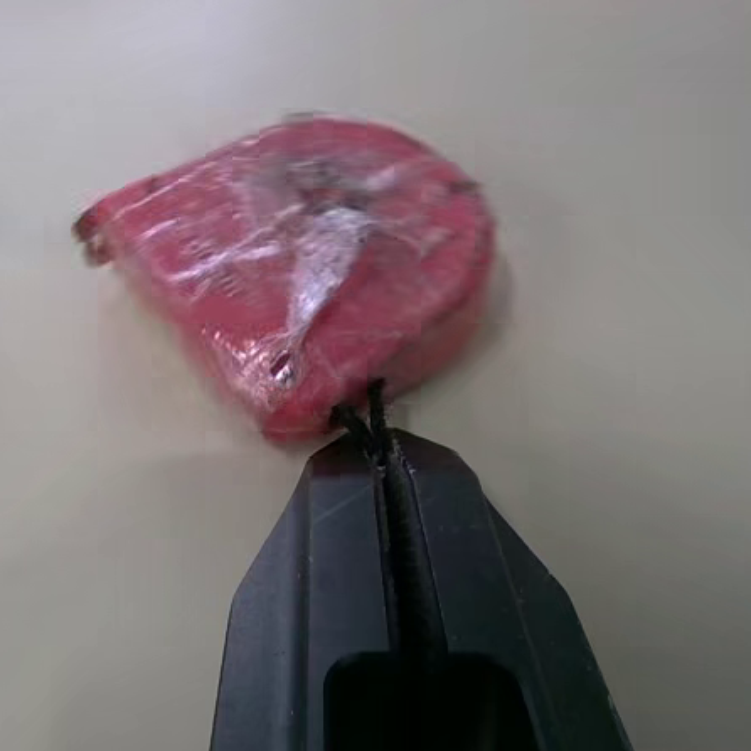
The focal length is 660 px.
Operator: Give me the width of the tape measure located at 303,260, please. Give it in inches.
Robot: Close to 2.2 in.
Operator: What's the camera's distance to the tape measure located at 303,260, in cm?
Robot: I'd estimate 10.1 cm.
